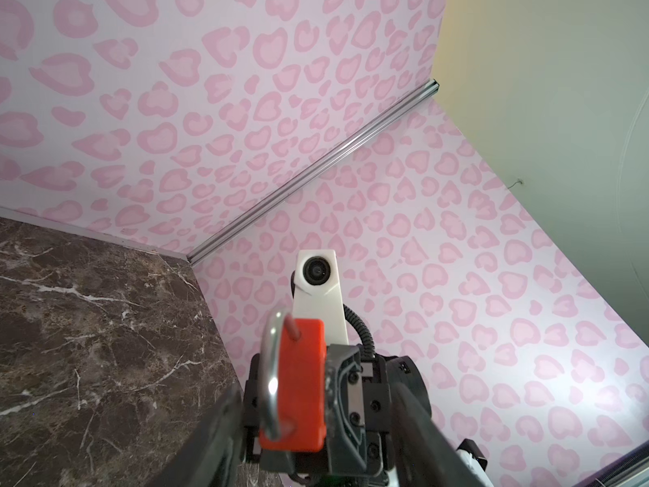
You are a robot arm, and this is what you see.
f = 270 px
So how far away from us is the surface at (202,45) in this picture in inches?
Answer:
About 16.9 in.
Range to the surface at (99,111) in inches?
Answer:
Roughly 16.3 in from the viewpoint.
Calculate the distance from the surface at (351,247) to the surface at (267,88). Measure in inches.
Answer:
The distance is about 18.6 in.
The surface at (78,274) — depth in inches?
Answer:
It's 18.9 in away.
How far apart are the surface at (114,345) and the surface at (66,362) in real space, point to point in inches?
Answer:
That's roughly 3.3 in.
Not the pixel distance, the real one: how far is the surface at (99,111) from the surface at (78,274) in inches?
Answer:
Best guess: 10.7 in.
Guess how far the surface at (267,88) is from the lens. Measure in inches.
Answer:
Depth: 22.1 in.
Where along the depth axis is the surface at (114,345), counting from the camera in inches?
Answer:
18.5 in, roughly.
